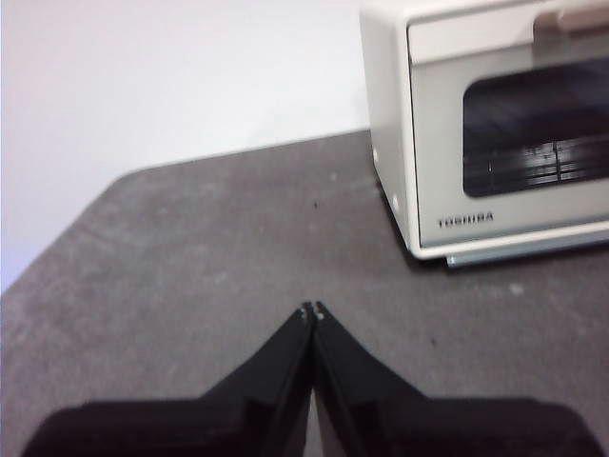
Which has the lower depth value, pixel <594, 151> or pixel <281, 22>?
Should be pixel <594, 151>.
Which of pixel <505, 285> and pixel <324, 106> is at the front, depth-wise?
Pixel <505, 285>.
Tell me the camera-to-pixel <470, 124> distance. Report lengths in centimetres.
Pixel <470, 124> sits about 29.3 cm away.
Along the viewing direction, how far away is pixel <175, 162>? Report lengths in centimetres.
The depth is 78.4 cm.
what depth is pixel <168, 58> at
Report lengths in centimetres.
Approximately 70.3 cm.
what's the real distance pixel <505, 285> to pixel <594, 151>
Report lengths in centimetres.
11.4 cm
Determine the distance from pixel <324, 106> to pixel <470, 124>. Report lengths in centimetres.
That's roughly 48.7 cm.
